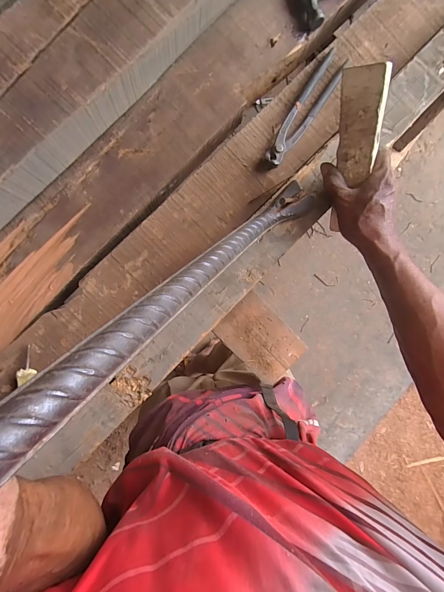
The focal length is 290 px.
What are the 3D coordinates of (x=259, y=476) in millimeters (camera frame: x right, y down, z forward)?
(38, 182, 299)

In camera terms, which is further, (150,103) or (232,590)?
(150,103)

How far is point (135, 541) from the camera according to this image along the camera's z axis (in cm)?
24.0

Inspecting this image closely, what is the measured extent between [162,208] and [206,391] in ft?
1.161

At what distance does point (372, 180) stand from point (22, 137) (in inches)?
17.42

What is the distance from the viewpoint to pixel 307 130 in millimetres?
464

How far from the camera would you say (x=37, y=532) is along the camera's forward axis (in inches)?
6.70

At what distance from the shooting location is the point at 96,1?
363mm

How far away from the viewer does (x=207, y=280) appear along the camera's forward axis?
0.273m

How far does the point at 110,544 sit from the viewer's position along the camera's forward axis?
241 mm

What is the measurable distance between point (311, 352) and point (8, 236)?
3.900ft

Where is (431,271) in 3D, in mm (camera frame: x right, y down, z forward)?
(970, -116, 1343)

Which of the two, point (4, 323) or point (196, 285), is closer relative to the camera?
point (196, 285)

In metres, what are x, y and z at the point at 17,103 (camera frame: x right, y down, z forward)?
(-0.254, -0.239, 0.356)

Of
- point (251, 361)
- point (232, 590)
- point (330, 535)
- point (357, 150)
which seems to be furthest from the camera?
point (251, 361)

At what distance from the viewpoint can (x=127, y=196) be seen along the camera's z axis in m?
0.450

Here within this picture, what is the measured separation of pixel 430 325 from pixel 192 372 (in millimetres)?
961

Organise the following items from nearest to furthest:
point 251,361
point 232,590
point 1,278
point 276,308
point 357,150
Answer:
point 232,590, point 357,150, point 1,278, point 251,361, point 276,308

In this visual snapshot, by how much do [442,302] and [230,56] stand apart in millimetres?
471

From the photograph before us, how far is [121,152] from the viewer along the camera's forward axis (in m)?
0.446

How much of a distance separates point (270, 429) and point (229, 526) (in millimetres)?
199

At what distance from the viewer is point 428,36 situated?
0.475 m
